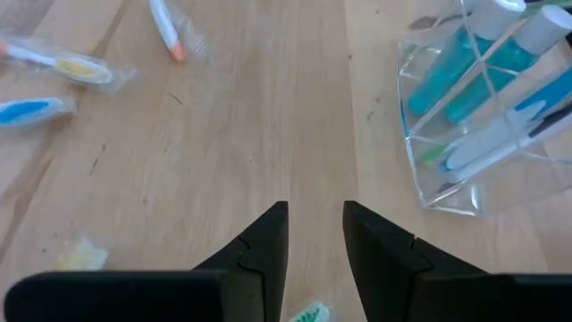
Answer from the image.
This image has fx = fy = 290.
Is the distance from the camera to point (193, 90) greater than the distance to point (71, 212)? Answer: yep
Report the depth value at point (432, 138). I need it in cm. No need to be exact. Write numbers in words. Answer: twenty-three centimetres
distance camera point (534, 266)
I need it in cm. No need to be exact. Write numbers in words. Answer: twenty centimetres
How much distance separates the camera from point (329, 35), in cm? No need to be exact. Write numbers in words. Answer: twenty-six centimetres
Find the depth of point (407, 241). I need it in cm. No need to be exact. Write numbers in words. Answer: seven centimetres
